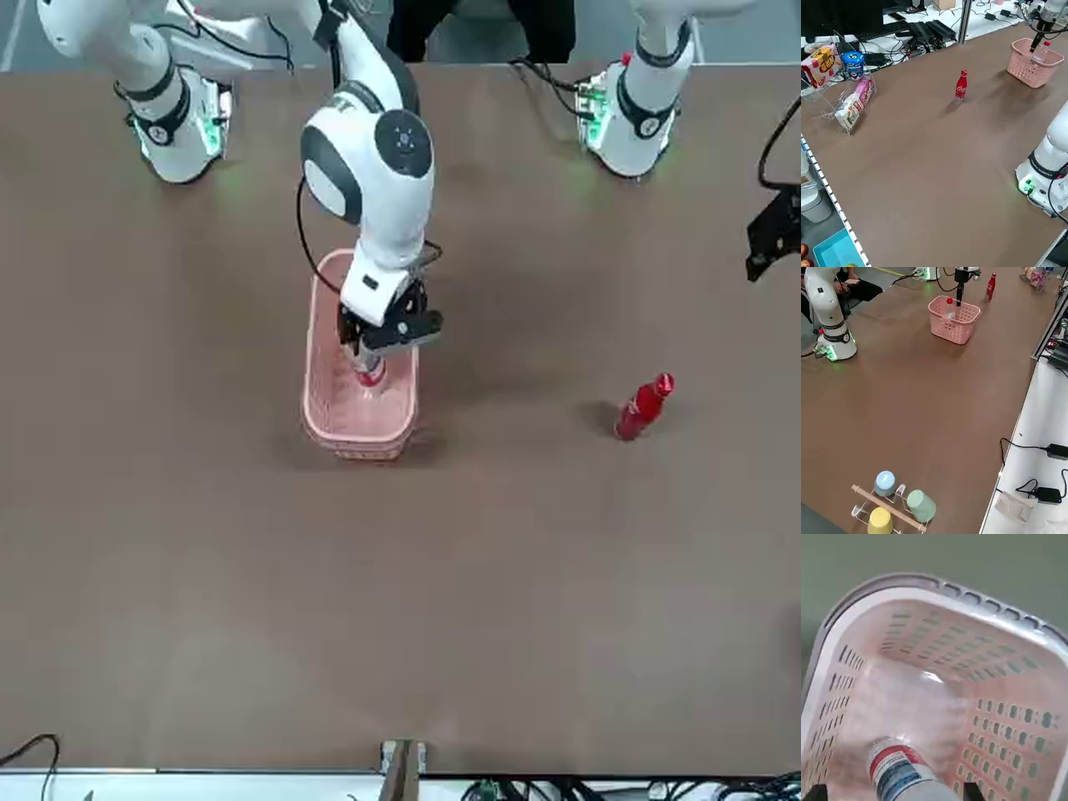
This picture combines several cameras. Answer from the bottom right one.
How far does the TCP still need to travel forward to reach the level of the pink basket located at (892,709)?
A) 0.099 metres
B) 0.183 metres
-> B) 0.183 metres
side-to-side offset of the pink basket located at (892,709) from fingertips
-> 0.018 metres left
